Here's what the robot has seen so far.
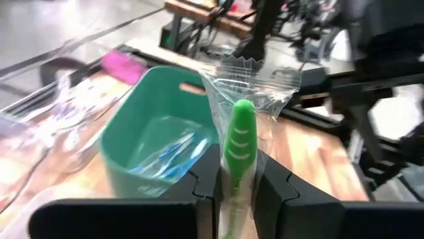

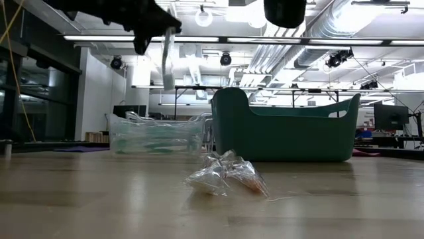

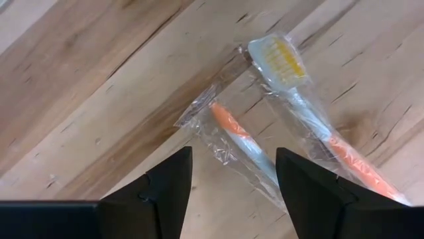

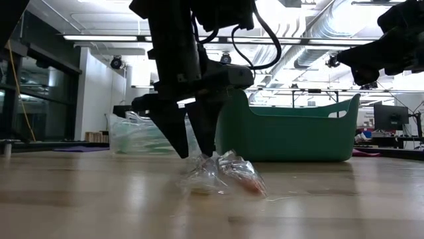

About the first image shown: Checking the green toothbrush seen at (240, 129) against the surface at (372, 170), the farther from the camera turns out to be the surface at (372, 170).
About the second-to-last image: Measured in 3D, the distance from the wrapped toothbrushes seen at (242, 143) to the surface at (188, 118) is 34 millimeters.
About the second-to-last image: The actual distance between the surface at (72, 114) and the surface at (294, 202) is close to 120 millimeters.
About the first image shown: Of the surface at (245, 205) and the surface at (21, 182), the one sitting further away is the surface at (21, 182).
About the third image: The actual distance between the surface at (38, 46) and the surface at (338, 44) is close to 164 millimeters.
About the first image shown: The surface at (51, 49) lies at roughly 2162 millimeters from the camera.
